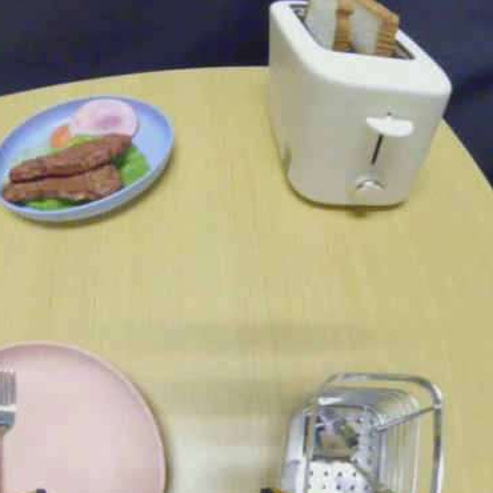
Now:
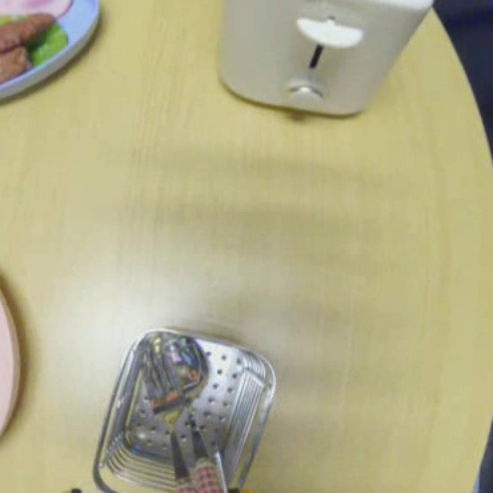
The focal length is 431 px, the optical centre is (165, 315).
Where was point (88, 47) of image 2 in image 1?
[169, 164]
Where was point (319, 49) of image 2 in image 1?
[379, 145]
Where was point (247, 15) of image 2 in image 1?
[322, 121]
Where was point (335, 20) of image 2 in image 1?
[391, 115]
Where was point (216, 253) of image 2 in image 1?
[330, 341]
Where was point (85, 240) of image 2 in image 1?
[209, 343]
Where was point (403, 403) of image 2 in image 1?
out of view
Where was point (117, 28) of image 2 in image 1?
[187, 146]
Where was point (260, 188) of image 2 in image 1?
[350, 280]
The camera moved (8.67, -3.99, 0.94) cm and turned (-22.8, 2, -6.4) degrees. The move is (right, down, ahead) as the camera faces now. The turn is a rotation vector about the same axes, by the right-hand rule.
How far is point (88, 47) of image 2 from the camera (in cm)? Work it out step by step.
In image 1: (169, 164)
Lens distortion: too large to triangulate
Depth by eye ≈ 31.4 cm
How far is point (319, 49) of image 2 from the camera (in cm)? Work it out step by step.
In image 1: (379, 145)
Lens distortion: too large to triangulate
Depth by eye ≈ 20.2 cm
